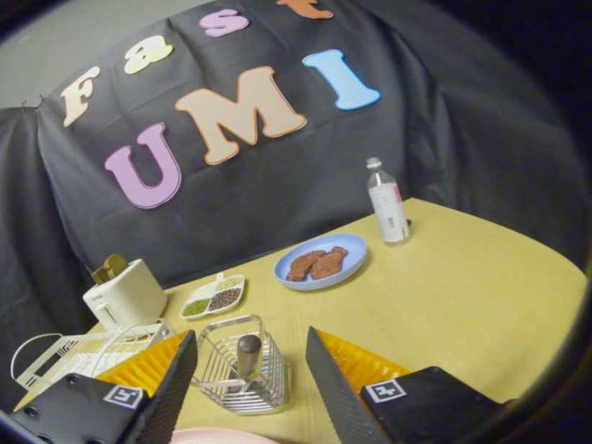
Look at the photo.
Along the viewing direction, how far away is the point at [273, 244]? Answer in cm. 81 cm
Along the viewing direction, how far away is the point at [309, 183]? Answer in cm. 76 cm
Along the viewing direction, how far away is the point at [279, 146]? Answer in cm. 74 cm
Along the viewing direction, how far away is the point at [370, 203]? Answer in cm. 76 cm
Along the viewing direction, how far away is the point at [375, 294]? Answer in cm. 34 cm
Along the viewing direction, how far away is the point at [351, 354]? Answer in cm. 10 cm
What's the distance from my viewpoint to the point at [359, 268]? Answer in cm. 43 cm
